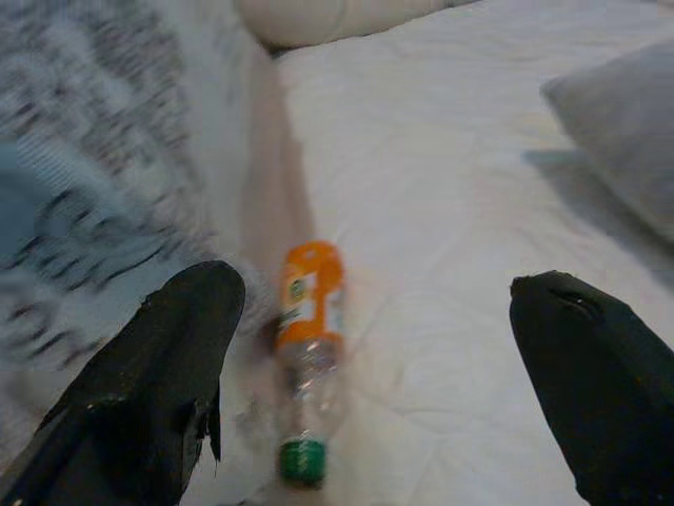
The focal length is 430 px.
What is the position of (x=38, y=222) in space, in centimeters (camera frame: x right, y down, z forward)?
(-8.0, -0.9, 11.3)

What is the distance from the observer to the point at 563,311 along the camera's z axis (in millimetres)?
80

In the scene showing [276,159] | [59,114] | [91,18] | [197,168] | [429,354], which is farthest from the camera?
[276,159]

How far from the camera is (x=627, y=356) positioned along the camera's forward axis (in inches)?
2.56

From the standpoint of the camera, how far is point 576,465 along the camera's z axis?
0.244ft

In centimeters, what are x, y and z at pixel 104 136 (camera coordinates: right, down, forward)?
(-9.2, -4.6, 16.6)

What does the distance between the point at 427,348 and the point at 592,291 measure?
231 millimetres

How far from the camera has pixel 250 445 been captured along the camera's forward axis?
0.642 ft

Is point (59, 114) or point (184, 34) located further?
point (184, 34)

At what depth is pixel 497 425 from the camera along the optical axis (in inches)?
10.15

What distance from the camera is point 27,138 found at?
0.118m

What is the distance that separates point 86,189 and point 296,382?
0.612 ft

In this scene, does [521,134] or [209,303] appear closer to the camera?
[209,303]

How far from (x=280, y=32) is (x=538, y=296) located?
0.820 meters

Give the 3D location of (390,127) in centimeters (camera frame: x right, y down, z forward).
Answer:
(6.2, -15.9, 53.2)

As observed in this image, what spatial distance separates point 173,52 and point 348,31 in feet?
2.270

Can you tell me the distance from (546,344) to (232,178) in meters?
0.258

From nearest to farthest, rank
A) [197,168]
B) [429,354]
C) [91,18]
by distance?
[91,18] < [197,168] < [429,354]

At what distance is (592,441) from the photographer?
0.232 ft

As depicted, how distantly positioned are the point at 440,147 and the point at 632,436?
1.464 ft

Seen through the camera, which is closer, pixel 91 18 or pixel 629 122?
pixel 91 18

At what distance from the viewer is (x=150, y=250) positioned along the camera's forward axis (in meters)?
0.151

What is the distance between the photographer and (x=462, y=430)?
260 mm
